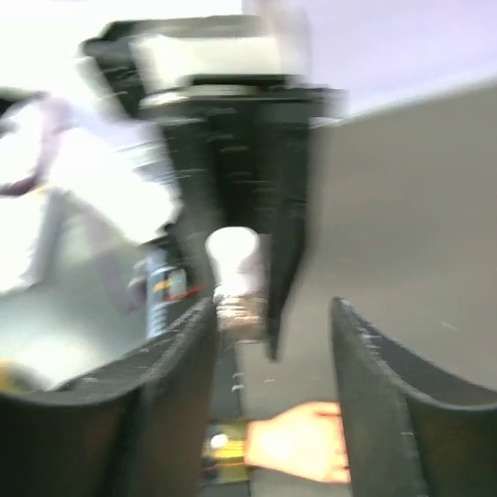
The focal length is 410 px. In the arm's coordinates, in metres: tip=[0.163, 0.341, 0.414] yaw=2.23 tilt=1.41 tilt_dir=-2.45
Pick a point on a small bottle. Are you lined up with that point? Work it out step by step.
Small bottle: at (233, 247)
Where the gripper would land if lowered straight down: (336, 434)
Gap right in the picture ≈ -0.017 m
Gap up in the picture ≈ 0.027 m
Picture right, in the arm's axes = (cos(yaw), sin(yaw)) = (cos(2.23), sin(2.23)) = (-0.612, 0.790)
Picture up, in the arm's axes = (-sin(yaw), cos(yaw)) = (-0.790, -0.612)
Move = gap right × picture right + gap up × picture up = -0.017 × (-0.612, 0.790) + 0.027 × (-0.790, -0.612) = (-0.011, -0.030) m
Goal = tip + move = (0.163, 0.341) + (-0.011, -0.030) = (0.152, 0.311) m
Distance to move = √((-0.011)² + (-0.030)²) = 0.032 m
Lined up (within 0.02 m)? 0.032 ≥ 0.02, so no
